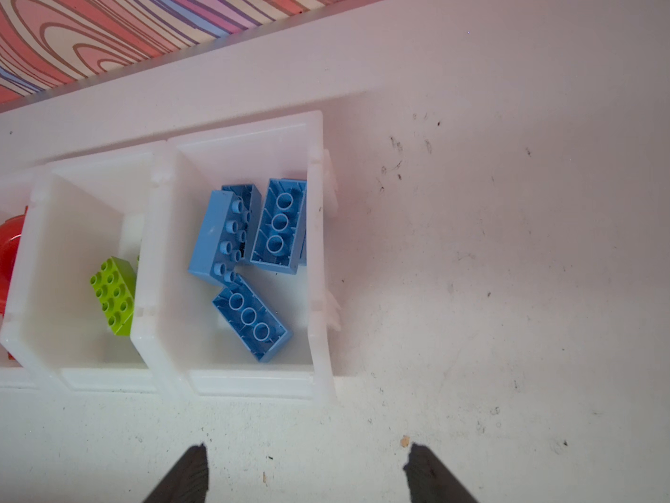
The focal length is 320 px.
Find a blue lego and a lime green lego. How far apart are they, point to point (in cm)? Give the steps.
Blue lego: pixel (259, 328), depth ~ 24.9 cm
Lime green lego: pixel (114, 279), depth ~ 27.6 cm
Gap across the image ~ 13.4 cm
Depth gap = 27.6 - 24.9 = 2.7 cm
Distance = sqrt(gap across the image**2 + depth gap**2) = sqrt(13.4**2 + 2.7**2) = 13.7 cm
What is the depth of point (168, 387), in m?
0.235
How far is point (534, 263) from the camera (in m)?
0.230
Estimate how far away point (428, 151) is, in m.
0.270
